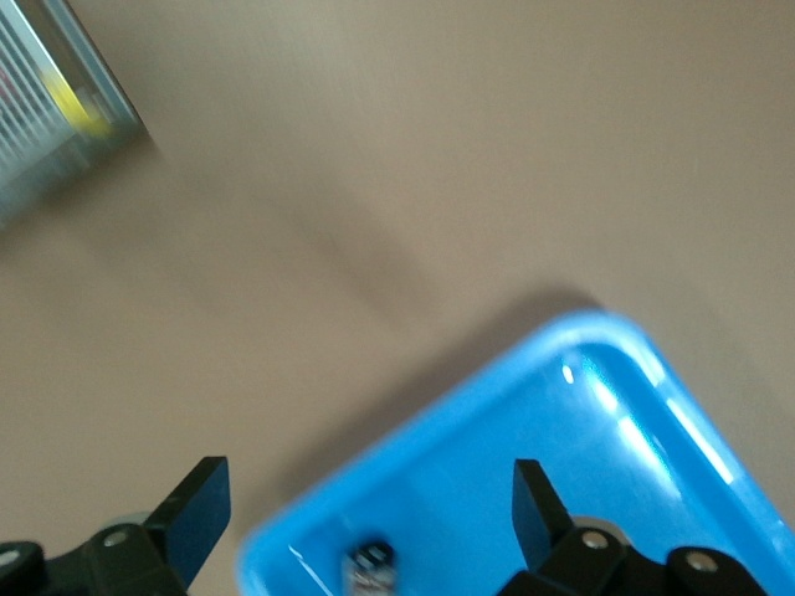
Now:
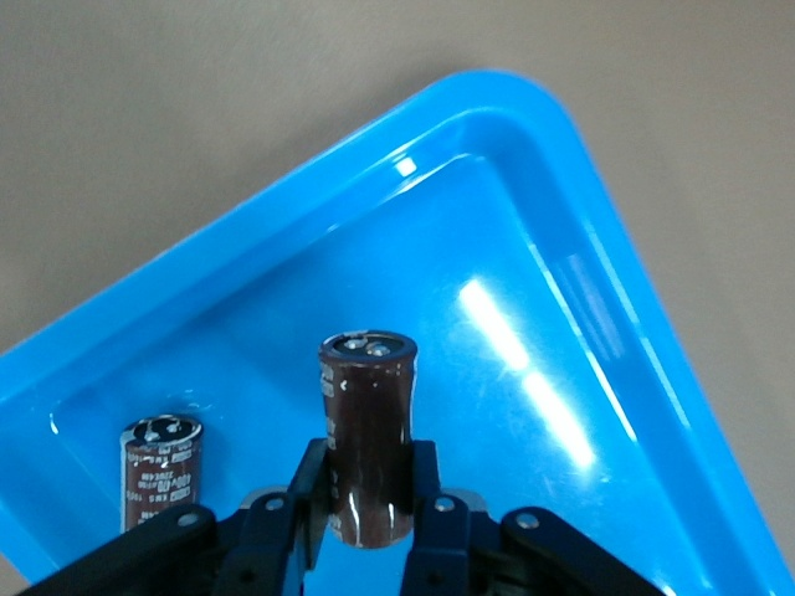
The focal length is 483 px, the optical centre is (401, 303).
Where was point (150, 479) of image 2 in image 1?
[371, 593]
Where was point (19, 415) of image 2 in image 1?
[282, 552]
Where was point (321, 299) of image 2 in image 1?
[470, 454]
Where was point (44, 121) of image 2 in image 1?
[278, 356]
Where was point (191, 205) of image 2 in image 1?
[375, 398]
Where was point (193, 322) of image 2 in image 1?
[383, 477]
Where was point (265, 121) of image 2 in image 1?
[420, 338]
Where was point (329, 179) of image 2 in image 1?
[477, 392]
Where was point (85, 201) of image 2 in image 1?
[305, 403]
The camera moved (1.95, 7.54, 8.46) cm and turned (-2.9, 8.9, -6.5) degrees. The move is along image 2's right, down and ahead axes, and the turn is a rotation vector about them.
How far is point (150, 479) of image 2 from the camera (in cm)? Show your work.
Same point in image 1: (371, 593)
Lens distortion: small
Without the rotation = (371, 593) rotated by (2.9, -8.9, 6.5) degrees = (265, 559)
Parallax in x = 265 - 150 = 115 px
Pixels from centre = 265 - 401 = -136 px
Depth = (focal length * move right - pixels from centre * move ahead) / parallax = (483 * 1.95 - (-136) * 8.46) / 115 = (941.85 - (-1150.56)) / 115 = 2092.41 / 115 = 18.2 cm
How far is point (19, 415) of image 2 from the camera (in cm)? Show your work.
Same point in image 1: (282, 552)
Lens distortion: small
Without the rotation = (282, 552) rotated by (2.9, -8.9, 6.5) degrees = (175, 515)
Parallax in x = 175 - 19 = 156 px
Pixels from centre = 175 - 401 = -226 px
Depth = (focal length * move right - pixels from centre * move ahead) / parallax = (483 * 1.95 - (-226) * 8.46) / 156 = (941.85 - (-1911.96)) / 156 = 2853.81 / 156 = 18.3 cm
